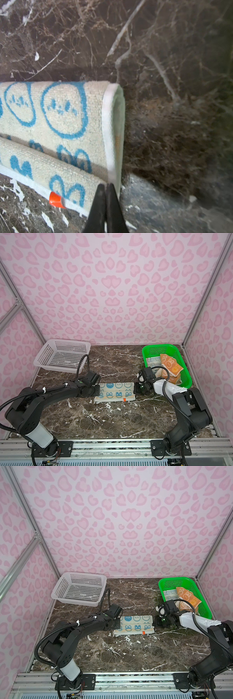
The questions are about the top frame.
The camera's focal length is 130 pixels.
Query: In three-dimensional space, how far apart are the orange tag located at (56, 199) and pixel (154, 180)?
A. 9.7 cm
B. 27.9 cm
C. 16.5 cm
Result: A. 9.7 cm
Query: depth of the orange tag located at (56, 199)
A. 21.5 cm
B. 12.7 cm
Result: B. 12.7 cm
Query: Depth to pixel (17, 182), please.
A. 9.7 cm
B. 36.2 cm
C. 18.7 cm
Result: C. 18.7 cm
